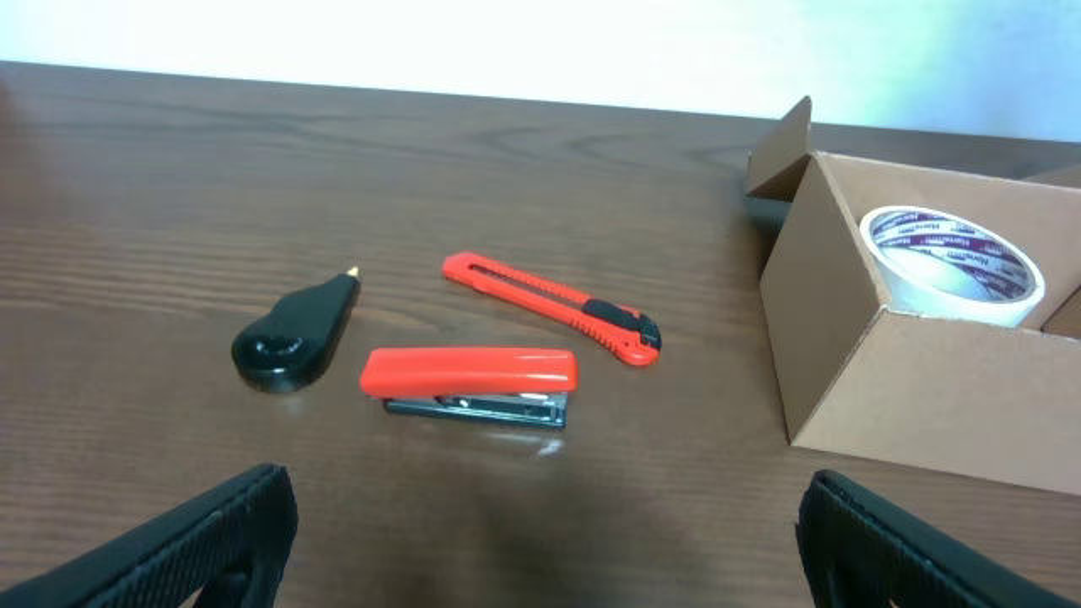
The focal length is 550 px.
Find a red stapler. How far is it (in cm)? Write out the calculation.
Pixel: (494, 385)
Opposite edges: (362, 375), (571, 390)
Size in the image = √((571 − 362)² + (390 − 375)²) = 210 px
Actual size ≈ 10.0 cm
Distance from the camera = focal length × actual size ÷ size in the image = 550 × 10.0 ÷ 210 = 26.2 cm
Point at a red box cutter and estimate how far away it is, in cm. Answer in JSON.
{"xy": [617, 326], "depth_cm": 31.9}
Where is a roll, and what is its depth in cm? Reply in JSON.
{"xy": [958, 276], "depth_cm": 27.5}
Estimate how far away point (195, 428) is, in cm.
26.3
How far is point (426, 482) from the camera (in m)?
0.252
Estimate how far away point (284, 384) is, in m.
0.279
